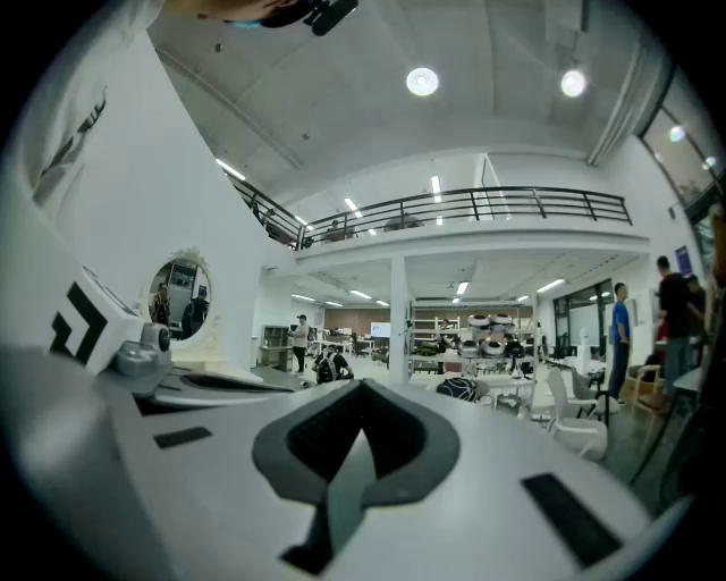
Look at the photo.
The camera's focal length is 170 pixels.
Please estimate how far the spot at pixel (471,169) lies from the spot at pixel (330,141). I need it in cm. 344.0
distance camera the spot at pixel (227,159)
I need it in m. 3.323
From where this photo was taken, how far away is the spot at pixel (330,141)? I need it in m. 3.166
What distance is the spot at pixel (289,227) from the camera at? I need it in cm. 364.6
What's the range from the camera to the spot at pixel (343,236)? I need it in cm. 339.7
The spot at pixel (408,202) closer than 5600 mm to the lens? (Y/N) Y
